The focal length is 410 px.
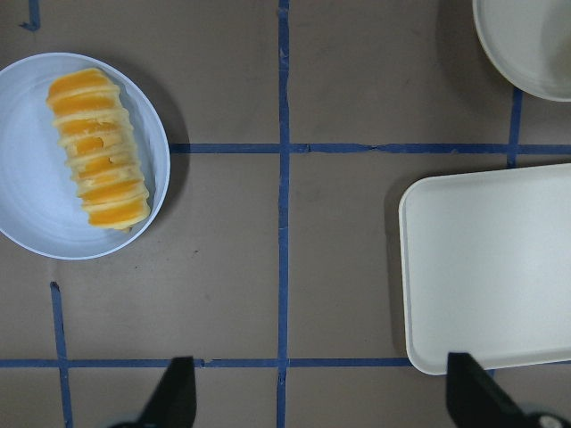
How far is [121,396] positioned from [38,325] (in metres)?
0.121

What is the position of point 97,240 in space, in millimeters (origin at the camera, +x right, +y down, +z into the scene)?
(-197, 27, 432)

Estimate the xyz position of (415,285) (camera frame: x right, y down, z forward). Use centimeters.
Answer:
(13.9, 7.8, 45.2)

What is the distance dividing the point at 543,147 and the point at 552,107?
4.1 centimetres

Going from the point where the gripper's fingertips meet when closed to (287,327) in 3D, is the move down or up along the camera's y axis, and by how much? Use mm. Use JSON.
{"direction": "down", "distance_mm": 69}

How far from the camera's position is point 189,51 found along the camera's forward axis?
41.2 cm

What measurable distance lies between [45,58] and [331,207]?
314mm

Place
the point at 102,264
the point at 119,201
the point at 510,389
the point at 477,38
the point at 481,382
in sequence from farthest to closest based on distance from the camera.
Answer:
the point at 510,389, the point at 102,264, the point at 477,38, the point at 119,201, the point at 481,382

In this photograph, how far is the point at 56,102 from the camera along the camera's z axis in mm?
379

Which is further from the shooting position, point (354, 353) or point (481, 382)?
point (354, 353)

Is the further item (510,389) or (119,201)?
(510,389)

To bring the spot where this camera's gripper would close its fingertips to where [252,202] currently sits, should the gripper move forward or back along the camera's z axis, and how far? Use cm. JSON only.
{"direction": "forward", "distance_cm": 27.8}

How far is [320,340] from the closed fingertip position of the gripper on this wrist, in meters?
0.315

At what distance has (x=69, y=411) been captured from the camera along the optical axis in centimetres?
47.3

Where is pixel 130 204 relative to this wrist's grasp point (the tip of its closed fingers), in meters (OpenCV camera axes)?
(-0.160, -0.067, 0.234)

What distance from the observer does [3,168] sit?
1.384ft

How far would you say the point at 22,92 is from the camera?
1.348ft

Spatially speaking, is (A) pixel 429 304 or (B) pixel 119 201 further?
(A) pixel 429 304

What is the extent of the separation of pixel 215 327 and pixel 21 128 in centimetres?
28.8

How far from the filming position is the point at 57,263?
447 mm

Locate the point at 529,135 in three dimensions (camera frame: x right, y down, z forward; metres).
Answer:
(0.251, -0.082, 0.430)

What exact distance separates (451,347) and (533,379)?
0.108m

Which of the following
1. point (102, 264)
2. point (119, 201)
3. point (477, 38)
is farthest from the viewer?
point (102, 264)

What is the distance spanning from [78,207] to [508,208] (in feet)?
1.482

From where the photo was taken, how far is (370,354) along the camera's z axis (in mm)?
467

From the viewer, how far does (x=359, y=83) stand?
419mm

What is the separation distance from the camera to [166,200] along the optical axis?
1.436 feet
